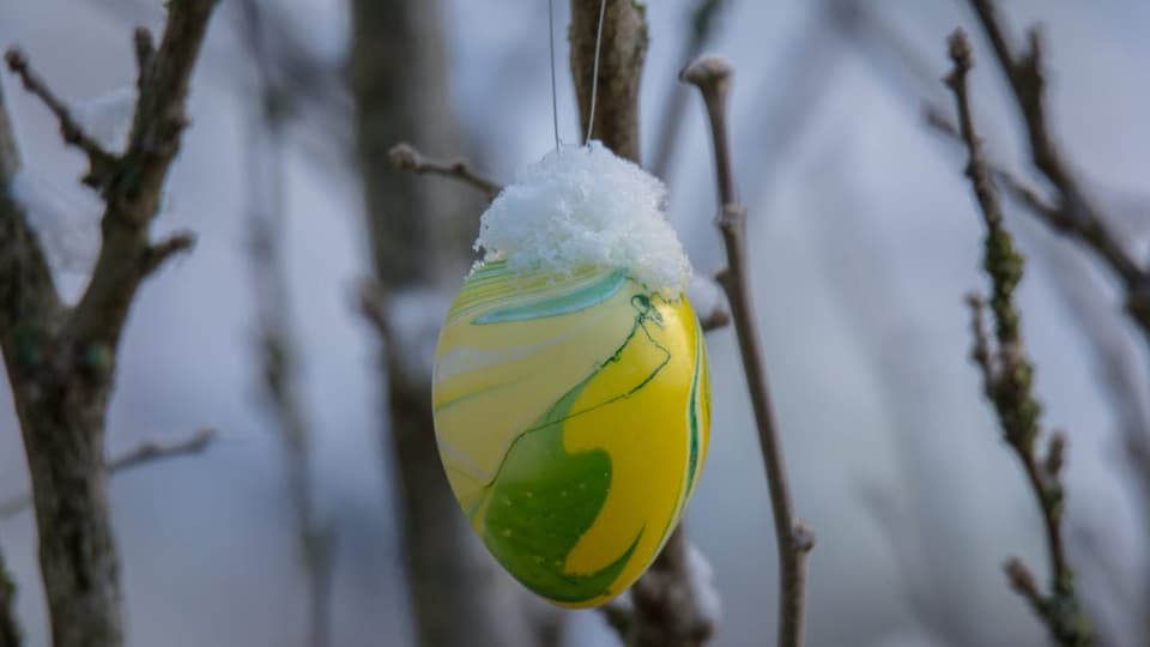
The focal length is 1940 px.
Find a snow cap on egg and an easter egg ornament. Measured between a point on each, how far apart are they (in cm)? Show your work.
Snow cap on egg: at (586, 221), depth: about 29.1 cm
Easter egg ornament: at (574, 379), depth: about 28.2 cm
Offset across the image: about 2.4 cm
Depth offset = 29.1 - 28.2 = 0.9 cm
Total distance = sqrt(offset across the image^2 + depth offset^2) = sqrt(2.4^2 + 0.9^2) = 2.6 cm
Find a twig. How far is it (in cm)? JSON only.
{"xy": [441, 168], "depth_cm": 31.8}
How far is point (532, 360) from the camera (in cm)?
28.3
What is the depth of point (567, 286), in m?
0.287
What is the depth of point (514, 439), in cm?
28.4
